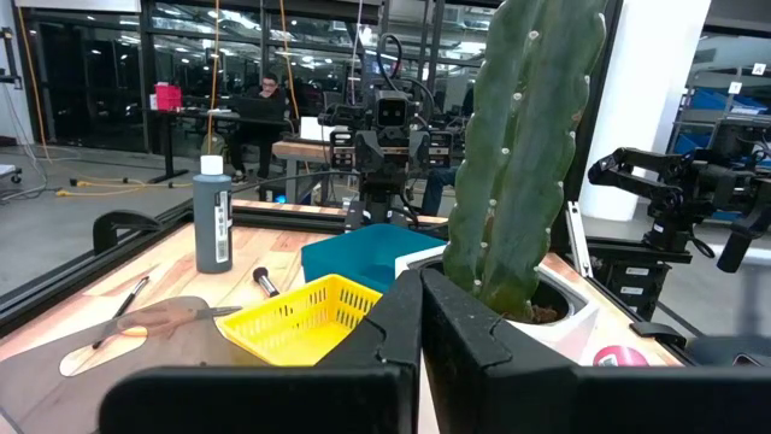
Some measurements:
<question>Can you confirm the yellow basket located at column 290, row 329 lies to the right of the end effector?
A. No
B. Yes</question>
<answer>A</answer>
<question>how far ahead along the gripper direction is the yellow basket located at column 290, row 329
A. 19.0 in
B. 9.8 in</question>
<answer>B</answer>
